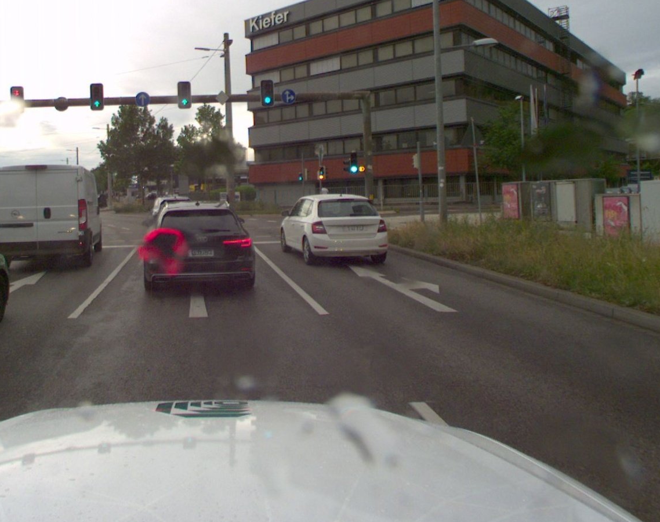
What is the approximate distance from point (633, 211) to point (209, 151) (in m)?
34.9

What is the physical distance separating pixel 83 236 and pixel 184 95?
11592 mm

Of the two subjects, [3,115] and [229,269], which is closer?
[229,269]

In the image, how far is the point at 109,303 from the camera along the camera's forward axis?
748 cm

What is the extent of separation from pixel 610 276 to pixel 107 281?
7.45 metres

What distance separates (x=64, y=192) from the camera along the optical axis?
412 inches

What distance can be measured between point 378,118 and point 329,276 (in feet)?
140

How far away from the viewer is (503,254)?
433 inches

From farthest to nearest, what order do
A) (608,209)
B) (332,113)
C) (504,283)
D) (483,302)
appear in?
(332,113) → (608,209) → (504,283) → (483,302)

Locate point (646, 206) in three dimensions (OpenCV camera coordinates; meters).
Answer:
(5.57, -1.09, 12.05)

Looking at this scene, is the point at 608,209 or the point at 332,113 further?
the point at 332,113

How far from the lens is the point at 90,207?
11.1 metres

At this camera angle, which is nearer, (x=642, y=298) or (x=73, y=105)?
(x=642, y=298)

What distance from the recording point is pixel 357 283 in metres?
9.63

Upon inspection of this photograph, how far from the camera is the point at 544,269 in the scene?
31.8ft

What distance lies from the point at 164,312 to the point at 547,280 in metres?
5.60

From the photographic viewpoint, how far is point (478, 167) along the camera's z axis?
49.6 meters

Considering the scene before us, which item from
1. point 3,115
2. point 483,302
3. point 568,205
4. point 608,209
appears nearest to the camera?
point 483,302

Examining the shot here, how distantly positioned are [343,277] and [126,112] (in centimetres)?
4594

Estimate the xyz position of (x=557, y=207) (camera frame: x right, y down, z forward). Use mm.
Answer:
(4861, -1280, 14280)

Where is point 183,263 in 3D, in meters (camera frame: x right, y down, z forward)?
(-2.15, 0.06, 7.96)

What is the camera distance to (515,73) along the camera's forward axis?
189 feet

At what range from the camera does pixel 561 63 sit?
7095cm
